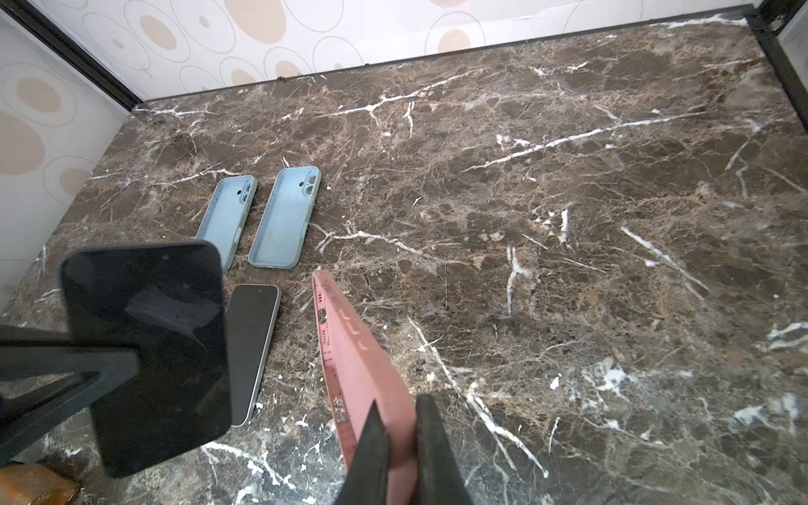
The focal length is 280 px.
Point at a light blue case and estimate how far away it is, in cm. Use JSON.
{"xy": [276, 248], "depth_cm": 39.0}
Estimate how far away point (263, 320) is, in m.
0.34
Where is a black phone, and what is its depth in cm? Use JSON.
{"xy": [144, 300], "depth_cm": 16.6}
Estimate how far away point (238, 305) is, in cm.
36.0
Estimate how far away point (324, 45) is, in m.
0.53
